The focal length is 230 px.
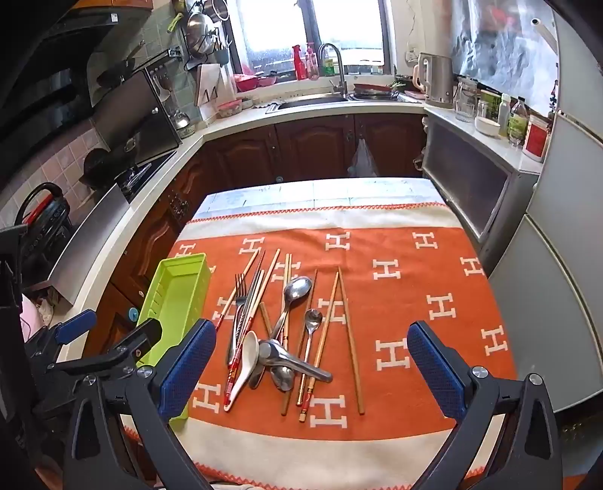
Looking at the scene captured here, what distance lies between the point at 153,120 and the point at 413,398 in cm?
124.4

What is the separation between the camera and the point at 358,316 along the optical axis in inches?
13.18

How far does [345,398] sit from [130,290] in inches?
22.56

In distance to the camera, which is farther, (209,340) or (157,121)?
(157,121)

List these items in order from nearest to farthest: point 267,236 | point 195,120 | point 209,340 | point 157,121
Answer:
point 209,340 → point 267,236 → point 157,121 → point 195,120

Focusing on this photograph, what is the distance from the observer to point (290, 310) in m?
0.356

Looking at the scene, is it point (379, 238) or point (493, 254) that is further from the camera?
point (493, 254)

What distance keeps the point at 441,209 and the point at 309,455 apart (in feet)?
1.749

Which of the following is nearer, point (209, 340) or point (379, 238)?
point (209, 340)

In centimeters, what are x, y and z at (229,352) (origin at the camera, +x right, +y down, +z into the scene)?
(-12.4, 14.1, 31.2)

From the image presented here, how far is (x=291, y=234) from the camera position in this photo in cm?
47.0

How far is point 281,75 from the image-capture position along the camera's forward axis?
1.182 meters

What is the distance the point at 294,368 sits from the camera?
280 mm

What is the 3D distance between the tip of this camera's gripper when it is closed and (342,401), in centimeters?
19.5

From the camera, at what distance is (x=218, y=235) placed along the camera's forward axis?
19.84 inches

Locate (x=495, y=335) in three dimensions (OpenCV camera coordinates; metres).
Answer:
(0.289, 0.120, 0.265)

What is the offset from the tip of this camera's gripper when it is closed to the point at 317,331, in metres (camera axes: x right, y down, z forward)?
(0.007, 0.069, 0.198)

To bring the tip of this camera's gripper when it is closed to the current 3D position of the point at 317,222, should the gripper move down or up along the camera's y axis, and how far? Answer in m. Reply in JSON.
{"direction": "up", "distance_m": 0.114}

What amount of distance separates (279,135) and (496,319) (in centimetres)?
105.9

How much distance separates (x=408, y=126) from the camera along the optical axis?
3.050ft

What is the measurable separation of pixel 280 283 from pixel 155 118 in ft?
3.184

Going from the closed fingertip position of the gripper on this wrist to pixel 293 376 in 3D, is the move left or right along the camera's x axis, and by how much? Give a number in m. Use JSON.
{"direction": "left", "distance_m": 0.026}

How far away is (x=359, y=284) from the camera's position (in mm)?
372

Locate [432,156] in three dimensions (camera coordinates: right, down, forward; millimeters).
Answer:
(580, -493, 928)

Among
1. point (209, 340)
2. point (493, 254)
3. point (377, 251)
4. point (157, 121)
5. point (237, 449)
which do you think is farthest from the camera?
point (157, 121)

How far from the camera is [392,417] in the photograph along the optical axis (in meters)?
0.227

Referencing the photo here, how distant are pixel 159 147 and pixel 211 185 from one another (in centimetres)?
34.4
